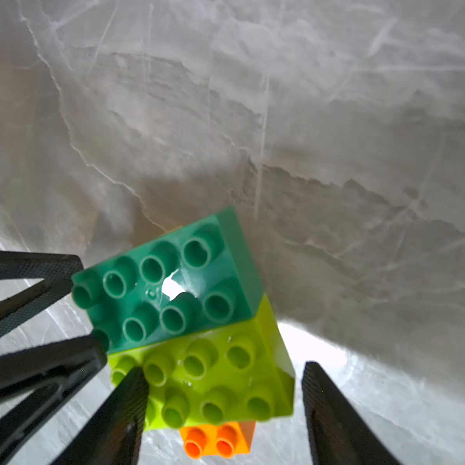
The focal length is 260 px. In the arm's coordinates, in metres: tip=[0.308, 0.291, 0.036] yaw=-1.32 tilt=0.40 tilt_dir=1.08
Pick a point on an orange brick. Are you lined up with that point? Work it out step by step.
Orange brick: at (219, 438)
Where the gripper would land: (219, 380)
Offset right in the image ≈ 0.000 m
Offset up in the image ≈ -0.025 m
Image right, in the arm's axes = (cos(yaw), sin(yaw)) = (cos(-1.32), sin(-1.32)) = (0.248, -0.969)
Image up, in the arm's axes = (-sin(yaw), cos(yaw)) = (0.969, 0.248)
Move = offset right * image right + offset up * image up = 0.000 * (0.248, -0.969) + (-0.025) * (0.969, 0.248) = (-0.024, -0.006) m
Target = tip + move = (0.308, 0.291) + (-0.024, -0.006) = (0.284, 0.285) m
Distance to move = sqrt((-0.024)^2 + (-0.006)^2) = 0.025 m
Lined up (within 0.02 m)? 0.025 >= 0.02, so no
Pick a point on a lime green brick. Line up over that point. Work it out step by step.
Lime green brick: at (211, 374)
Where the gripper would land: (219, 380)
Offset right in the image ≈ -0.001 m
Offset up in the image ≈ 0.008 m
Image right, in the arm's axes = (cos(yaw), sin(yaw)) = (cos(-1.32), sin(-1.32)) = (0.248, -0.969)
Image up, in the arm's axes = (-sin(yaw), cos(yaw)) = (0.969, 0.248)
Move = offset right * image right + offset up * image up = -0.001 * (0.248, -0.969) + 0.008 * (0.969, 0.248) = (0.008, 0.003) m
Target = tip + move = (0.308, 0.291) + (0.008, 0.003) = (0.316, 0.294) m
Distance to move = sqrt(0.008^2 + 0.003^2) = 0.009 m
Lined up to begin with (within 0.02 m)? 0.009 < 0.02, so yes
